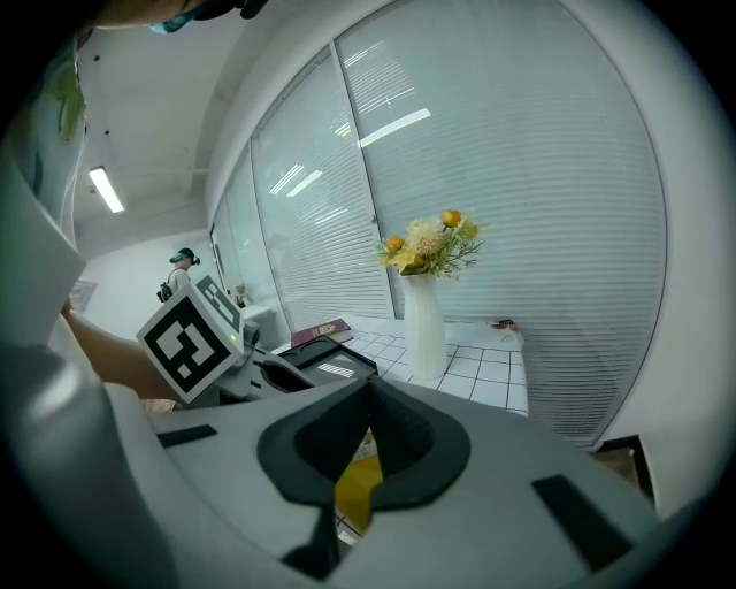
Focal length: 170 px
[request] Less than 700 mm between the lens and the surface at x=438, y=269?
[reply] yep
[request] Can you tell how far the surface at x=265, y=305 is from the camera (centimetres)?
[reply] 165.9 cm
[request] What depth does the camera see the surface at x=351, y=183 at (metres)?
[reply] 0.701 m
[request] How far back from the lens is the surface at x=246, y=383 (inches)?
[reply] 4.6 in
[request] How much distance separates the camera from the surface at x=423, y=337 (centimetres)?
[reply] 33.2 cm
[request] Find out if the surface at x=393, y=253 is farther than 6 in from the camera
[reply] yep
